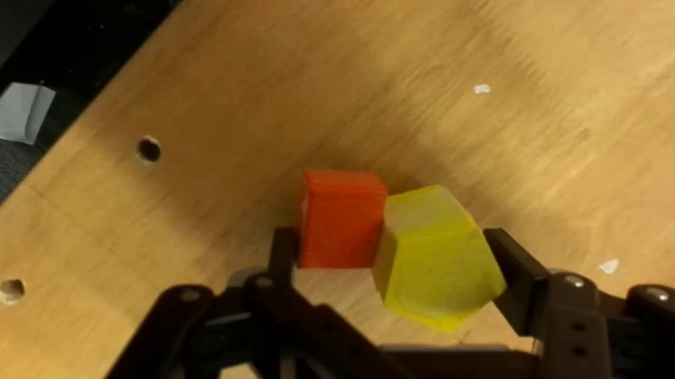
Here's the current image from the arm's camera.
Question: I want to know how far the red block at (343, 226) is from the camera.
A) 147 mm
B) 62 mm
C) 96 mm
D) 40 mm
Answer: A)

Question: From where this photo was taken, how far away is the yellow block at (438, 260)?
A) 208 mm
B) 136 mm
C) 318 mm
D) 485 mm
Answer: B)

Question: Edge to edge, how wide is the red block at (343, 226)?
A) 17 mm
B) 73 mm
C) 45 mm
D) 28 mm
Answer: D)

